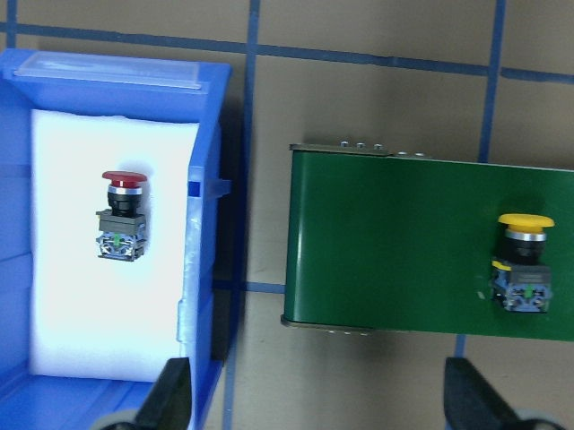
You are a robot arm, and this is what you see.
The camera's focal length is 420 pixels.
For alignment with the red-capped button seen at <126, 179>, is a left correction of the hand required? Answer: yes
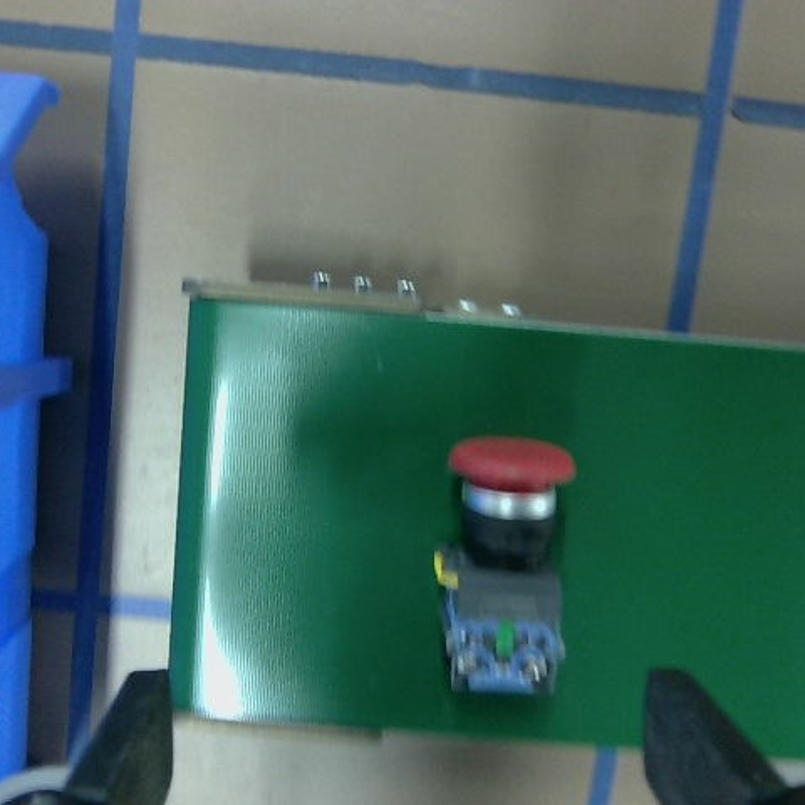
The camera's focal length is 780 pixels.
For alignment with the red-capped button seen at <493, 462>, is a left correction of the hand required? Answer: no
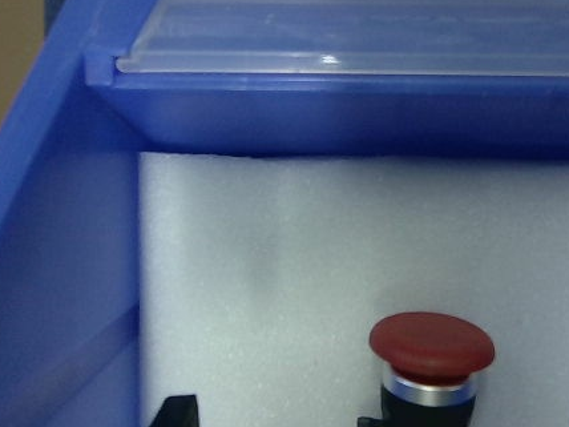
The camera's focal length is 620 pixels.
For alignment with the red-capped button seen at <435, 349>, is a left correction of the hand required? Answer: no
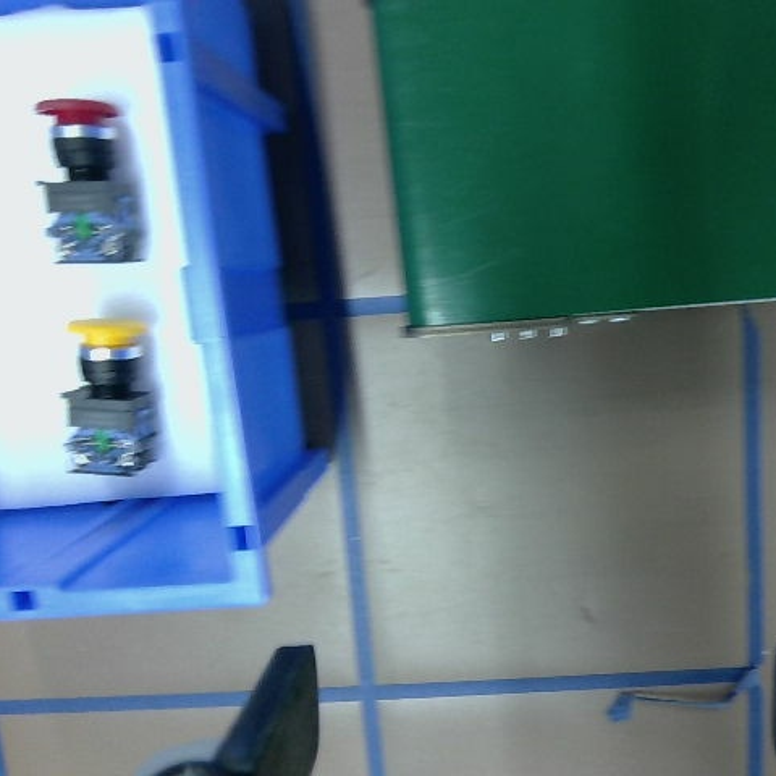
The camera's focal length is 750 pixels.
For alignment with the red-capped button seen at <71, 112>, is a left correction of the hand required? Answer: yes
